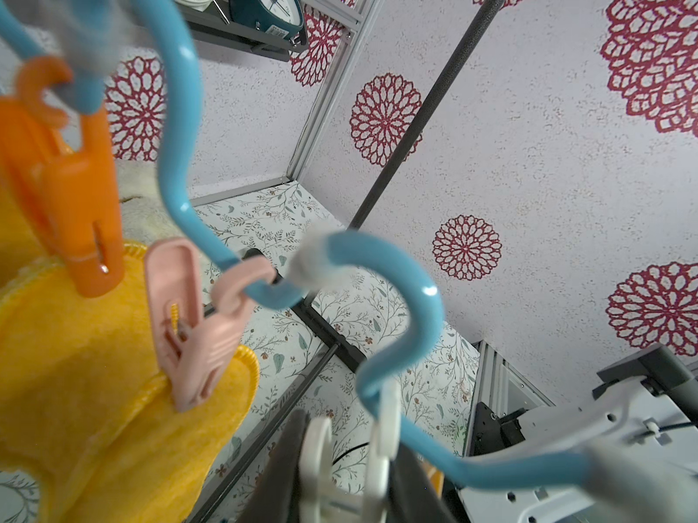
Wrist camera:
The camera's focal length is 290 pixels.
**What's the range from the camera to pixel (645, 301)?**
64.5 centimeters

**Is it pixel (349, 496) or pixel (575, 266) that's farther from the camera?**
Pixel (575, 266)

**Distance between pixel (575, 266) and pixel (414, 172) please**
44.5 centimeters

